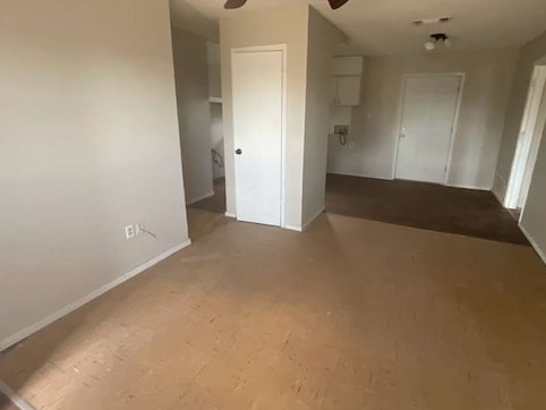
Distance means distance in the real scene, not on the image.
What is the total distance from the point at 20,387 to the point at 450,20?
183 inches

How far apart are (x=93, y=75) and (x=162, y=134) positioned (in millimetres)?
740

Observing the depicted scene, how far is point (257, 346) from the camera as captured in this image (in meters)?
1.96

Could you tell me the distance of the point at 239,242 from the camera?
3.32 meters

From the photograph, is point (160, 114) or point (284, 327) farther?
point (160, 114)

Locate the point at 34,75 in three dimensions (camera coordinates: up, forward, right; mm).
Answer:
(794, 1836, -1447)

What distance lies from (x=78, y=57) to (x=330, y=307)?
249 centimetres

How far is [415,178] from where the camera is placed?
19.3 ft

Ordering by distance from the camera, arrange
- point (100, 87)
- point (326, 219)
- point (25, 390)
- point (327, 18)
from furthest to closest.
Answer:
point (326, 219), point (327, 18), point (100, 87), point (25, 390)

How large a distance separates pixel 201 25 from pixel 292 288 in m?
3.31

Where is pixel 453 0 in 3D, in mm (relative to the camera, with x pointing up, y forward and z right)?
(1809, 2527, 1596)

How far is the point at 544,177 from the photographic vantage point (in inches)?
122

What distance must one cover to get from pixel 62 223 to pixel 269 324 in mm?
1580

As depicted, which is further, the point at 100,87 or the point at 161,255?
the point at 161,255

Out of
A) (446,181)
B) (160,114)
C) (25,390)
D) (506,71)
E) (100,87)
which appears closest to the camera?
(25,390)

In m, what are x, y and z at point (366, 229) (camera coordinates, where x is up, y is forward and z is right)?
(-0.28, 3.65, 1.13)

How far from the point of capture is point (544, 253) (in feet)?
9.57

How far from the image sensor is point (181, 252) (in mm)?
3130

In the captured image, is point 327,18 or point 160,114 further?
point 327,18

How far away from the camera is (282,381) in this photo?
1713 mm

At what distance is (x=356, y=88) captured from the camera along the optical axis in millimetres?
5517

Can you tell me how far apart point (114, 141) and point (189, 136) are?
6.82 ft

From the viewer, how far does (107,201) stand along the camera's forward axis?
2.41m
